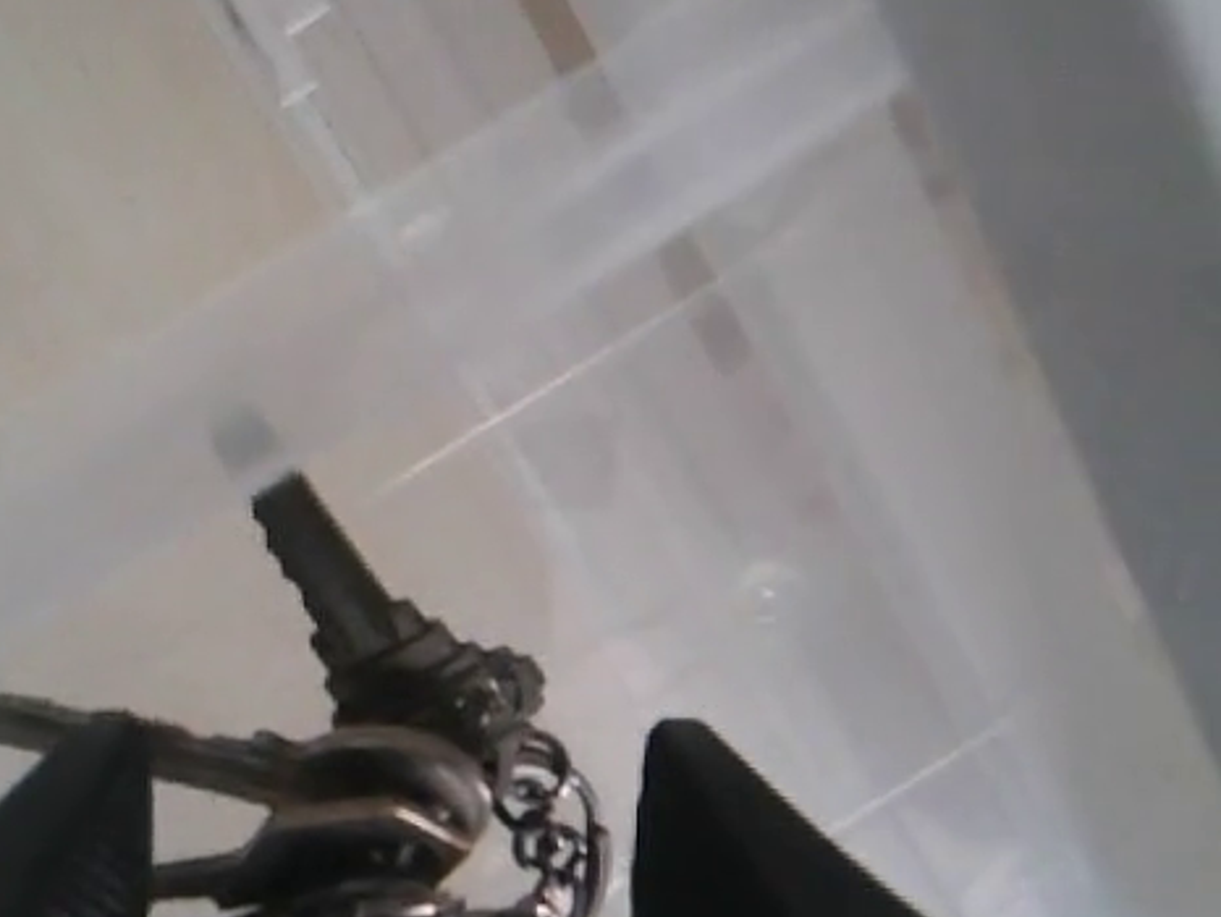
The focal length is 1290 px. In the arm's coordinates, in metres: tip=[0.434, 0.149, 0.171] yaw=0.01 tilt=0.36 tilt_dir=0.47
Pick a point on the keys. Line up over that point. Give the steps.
Keys: at (373, 792)
Going straight down, the gripper lands at: (362, 739)
Gap right in the picture ≈ 0.001 m
Gap up in the picture ≈ -0.006 m
Picture right, in the arm's axes = (cos(yaw), sin(yaw)) = (cos(0.01), sin(0.01)) = (1.000, 0.010)
Picture up, in the arm's axes = (-sin(yaw), cos(yaw)) = (-0.010, 1.000)
Move = gap right · picture right + gap up · picture up = 0.001 · (1.000, 0.010) + (-0.006) · (-0.010, 1.000) = (0.001, -0.006) m
Goal = tip + move = (0.434, 0.149) + (0.001, -0.006) = (0.435, 0.143) m
Distance to move = √(0.001² + (-0.006)²) = 0.006 m
Lined up before moving (within 0.02 m)? 0.006 < 0.02, so yes
